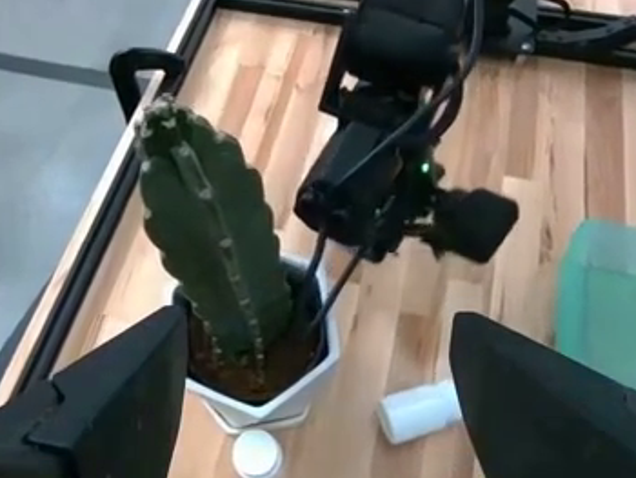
what correction lines the end effector up with the white bottle located at 418,409? horizontal and vertical
Answer in a sentence.
For the TCP to aim directly at the white bottle located at 418,409, the required in-plane correction is 11.5 cm right and 26.1 cm down.
Please find the distance between the tall green cactus and the gripper's fingertips. Answer in a sentence.
The tall green cactus is located 20.7 cm from the end effector's fingertips.
